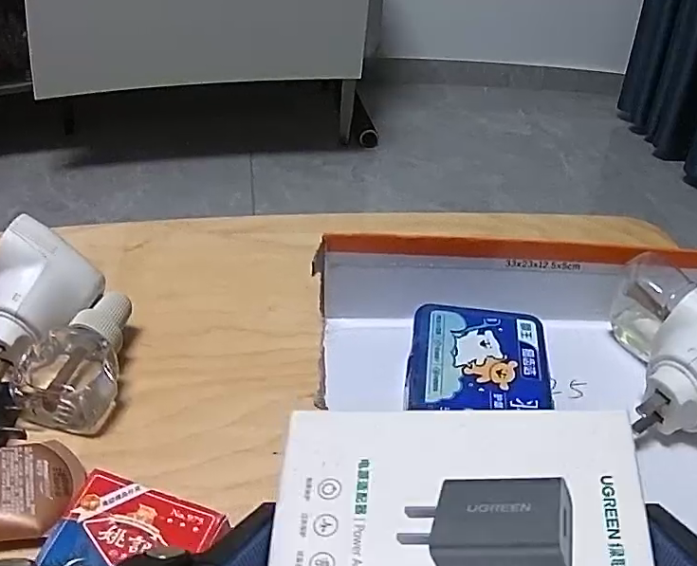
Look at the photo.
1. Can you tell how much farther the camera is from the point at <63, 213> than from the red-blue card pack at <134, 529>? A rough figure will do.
approx. 97 centimetres
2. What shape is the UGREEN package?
It is a rectangular box.
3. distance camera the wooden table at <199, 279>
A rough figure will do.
approx. 39 centimetres
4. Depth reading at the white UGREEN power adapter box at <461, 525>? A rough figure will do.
approx. 13 centimetres
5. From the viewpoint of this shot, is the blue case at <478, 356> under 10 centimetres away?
no
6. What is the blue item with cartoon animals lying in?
an open box with an orange rim
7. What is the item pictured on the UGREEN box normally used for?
charging electronic devices
